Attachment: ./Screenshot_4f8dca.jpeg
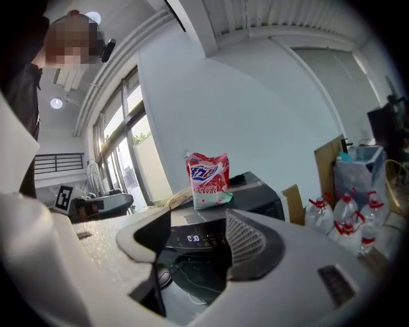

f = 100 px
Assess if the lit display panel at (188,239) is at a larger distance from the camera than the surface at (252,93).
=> no
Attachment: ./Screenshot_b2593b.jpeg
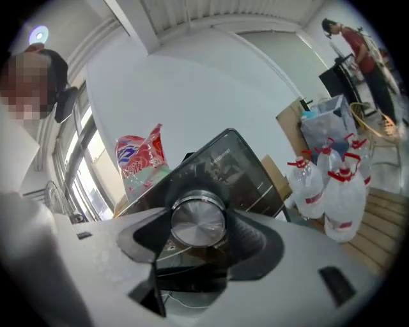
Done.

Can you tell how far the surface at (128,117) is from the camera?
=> 0.848 m
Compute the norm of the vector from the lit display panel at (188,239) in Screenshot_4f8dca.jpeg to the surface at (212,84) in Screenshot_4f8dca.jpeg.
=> 1.379 m
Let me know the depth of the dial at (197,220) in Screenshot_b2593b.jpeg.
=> 0.102 m
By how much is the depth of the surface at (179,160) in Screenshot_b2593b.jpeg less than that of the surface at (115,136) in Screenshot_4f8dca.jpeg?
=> 1.094 m
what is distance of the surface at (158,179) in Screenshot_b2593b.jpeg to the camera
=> 0.212 m
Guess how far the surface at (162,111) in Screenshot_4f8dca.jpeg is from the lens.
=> 1.173 m
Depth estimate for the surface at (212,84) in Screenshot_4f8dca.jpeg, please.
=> 0.944 m
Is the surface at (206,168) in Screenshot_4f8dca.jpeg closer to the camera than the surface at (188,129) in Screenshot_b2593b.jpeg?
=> yes
